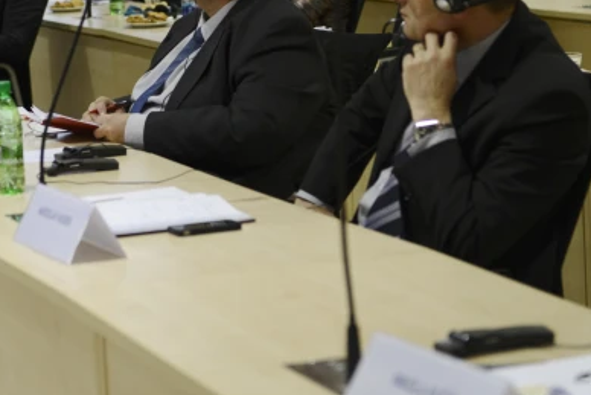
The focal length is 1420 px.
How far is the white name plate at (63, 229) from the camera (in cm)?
207.8
